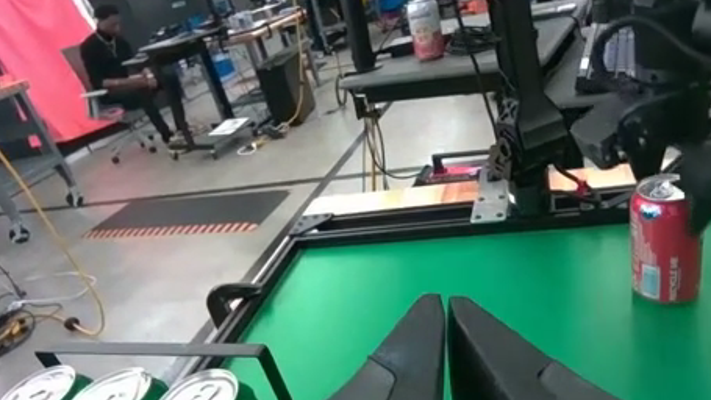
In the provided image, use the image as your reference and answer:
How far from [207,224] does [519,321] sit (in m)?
2.838

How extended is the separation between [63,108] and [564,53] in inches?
188.55

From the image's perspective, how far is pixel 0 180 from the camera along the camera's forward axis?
12.440ft

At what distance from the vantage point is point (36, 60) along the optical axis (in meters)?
4.607

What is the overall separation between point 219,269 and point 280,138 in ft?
6.205

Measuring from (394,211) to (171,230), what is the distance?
2679mm

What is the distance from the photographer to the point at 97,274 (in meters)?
2.924

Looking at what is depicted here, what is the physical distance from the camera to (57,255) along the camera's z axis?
3292mm

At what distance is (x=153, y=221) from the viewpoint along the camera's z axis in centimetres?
339.3

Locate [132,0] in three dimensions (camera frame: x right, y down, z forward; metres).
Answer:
(-1.667, -1.492, 4.022)

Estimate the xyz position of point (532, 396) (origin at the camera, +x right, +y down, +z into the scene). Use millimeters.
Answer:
(22, 25, 60)

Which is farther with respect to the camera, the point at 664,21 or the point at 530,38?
the point at 530,38

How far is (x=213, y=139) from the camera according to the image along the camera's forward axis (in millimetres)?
4300

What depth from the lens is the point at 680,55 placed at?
0.374m

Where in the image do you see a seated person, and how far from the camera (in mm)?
(130, 74), 4251 mm

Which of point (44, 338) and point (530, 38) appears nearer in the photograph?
point (530, 38)

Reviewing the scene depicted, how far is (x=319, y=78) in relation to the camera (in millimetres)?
5229

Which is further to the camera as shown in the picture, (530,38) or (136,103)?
(136,103)
